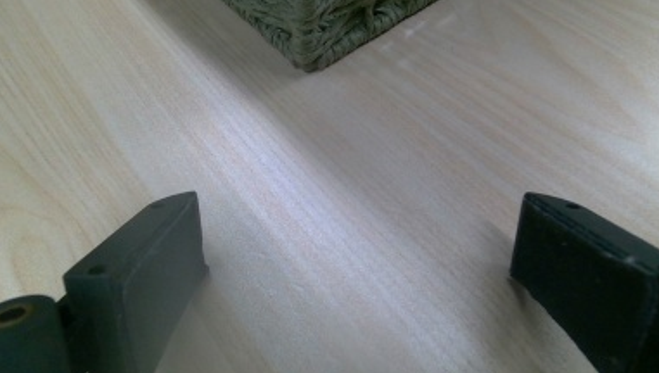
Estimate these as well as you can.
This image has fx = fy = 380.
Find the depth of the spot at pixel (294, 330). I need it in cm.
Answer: 8.9 cm
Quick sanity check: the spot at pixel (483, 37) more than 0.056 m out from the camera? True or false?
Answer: true
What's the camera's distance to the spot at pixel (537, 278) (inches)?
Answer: 3.1 in
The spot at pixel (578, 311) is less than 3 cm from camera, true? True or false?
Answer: false
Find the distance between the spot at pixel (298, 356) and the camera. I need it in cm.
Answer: 8.6 cm
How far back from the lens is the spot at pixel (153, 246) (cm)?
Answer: 6.5 cm
